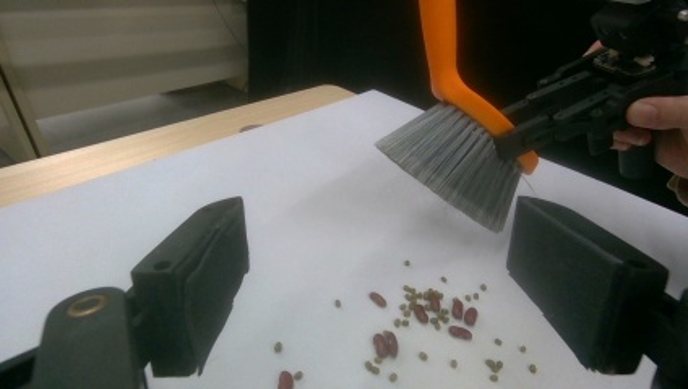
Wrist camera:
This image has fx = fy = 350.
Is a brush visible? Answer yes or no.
Yes.
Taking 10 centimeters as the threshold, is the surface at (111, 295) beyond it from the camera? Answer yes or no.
No.
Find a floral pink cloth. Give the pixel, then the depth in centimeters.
The camera can't see the floral pink cloth from here.
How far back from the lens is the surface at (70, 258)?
It's about 25.7 centimeters away.
